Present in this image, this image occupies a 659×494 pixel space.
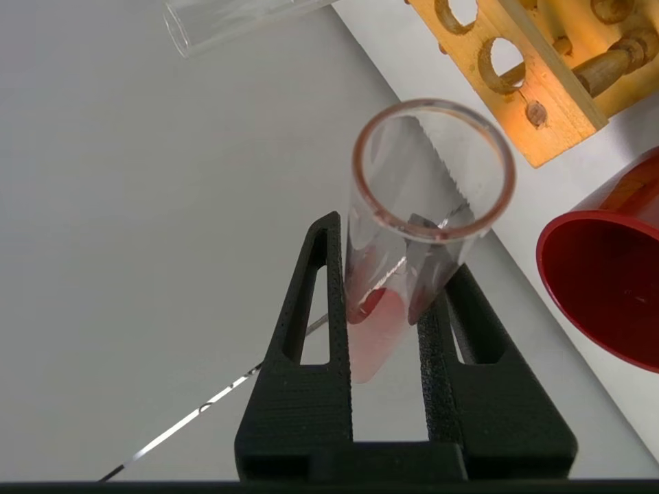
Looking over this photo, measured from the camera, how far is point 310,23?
394 mm

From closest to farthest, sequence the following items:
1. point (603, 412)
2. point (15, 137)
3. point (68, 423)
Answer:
point (68, 423) < point (15, 137) < point (603, 412)

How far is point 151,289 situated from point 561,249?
277 mm

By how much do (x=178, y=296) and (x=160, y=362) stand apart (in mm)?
49

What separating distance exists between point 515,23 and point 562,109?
35 millimetres

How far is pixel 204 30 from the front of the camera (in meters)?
0.142

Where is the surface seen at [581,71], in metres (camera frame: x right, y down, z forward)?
(0.101, -0.071, 0.174)

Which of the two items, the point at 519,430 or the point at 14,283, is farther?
the point at 14,283

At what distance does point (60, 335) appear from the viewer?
12.55 inches

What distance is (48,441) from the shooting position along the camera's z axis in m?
0.307

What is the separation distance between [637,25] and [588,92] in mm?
52

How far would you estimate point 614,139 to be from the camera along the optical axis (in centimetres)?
24.4

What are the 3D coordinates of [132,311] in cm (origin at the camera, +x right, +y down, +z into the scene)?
(-14.6, 4.8, 33.0)

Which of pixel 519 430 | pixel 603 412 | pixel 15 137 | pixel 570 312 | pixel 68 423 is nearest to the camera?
pixel 519 430

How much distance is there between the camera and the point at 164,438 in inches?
12.59

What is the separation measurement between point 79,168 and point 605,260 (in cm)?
35.9

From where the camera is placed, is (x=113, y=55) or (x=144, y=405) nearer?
(x=144, y=405)

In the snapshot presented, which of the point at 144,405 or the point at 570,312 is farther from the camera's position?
the point at 144,405

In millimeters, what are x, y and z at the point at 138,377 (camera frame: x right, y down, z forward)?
(-138, 94, 323)

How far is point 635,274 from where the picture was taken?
8.72 inches

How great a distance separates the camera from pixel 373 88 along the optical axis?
15.59 inches

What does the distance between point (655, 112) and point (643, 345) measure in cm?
11.6

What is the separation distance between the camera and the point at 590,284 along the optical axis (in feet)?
0.724
